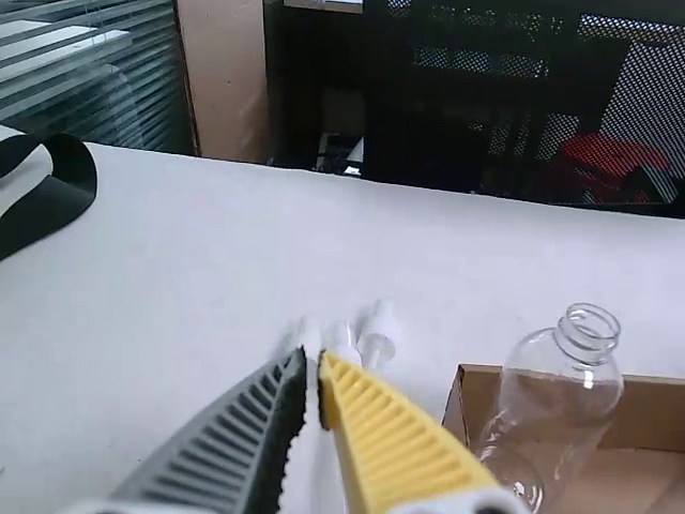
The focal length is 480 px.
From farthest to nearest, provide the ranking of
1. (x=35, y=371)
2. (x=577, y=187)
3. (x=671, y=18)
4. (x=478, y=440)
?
1. (x=577, y=187)
2. (x=671, y=18)
3. (x=35, y=371)
4. (x=478, y=440)

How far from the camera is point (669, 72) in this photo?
1.911ft

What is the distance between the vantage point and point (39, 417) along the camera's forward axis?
267 mm

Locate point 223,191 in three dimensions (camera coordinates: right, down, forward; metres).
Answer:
(-0.118, -0.067, 0.475)

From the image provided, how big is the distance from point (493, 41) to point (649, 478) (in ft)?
1.72

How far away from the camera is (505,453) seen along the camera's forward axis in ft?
0.70

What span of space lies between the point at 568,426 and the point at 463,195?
31.8 cm

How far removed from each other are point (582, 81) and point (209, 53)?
1218 millimetres

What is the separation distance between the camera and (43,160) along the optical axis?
497 mm

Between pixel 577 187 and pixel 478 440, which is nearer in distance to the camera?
pixel 478 440

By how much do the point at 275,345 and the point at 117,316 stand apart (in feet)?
0.37

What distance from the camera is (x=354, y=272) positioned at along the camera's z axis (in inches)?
14.98

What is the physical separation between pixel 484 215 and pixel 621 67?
12.20 inches

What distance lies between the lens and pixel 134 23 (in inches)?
51.84

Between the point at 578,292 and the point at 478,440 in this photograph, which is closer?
the point at 478,440

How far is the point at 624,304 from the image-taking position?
353 mm

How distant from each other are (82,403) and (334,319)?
0.16m

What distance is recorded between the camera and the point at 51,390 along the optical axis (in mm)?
281

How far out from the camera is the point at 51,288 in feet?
1.15

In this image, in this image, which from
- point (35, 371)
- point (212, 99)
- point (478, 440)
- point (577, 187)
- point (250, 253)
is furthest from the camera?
point (212, 99)

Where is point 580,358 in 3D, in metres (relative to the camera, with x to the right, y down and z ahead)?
(0.088, 0.036, 0.179)

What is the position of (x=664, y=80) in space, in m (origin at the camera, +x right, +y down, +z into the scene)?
(0.394, -0.219, 0.591)

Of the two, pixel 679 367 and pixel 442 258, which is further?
pixel 442 258
